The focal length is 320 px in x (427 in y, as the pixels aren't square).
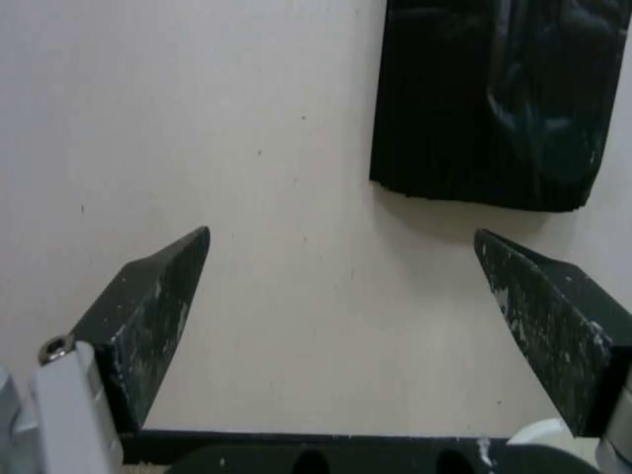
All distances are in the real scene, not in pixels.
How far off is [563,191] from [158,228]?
1.953 feet

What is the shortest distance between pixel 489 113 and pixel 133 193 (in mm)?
513

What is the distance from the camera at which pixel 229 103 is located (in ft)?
1.505

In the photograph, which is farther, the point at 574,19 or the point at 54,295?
the point at 54,295

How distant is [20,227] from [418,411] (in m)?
0.713

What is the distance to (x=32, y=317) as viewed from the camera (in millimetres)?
541

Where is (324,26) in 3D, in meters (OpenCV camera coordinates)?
(0.013, -0.217, 0.433)

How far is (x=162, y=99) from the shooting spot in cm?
45.7

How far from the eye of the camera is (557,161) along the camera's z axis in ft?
1.387

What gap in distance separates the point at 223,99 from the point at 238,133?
4.1cm

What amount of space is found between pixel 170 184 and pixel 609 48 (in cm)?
60.9

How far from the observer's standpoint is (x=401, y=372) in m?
0.574

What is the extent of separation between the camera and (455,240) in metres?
0.511

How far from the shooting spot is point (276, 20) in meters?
0.432

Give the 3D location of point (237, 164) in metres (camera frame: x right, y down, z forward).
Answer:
(-0.115, -0.085, 0.481)

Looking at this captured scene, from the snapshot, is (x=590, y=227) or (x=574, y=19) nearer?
(x=574, y=19)

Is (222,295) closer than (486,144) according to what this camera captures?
No

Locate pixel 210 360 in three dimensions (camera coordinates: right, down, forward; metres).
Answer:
(-0.185, 0.160, 0.566)

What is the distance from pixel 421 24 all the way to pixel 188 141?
34.0 cm

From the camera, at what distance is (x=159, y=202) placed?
19.49 inches

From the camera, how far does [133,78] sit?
0.450 metres
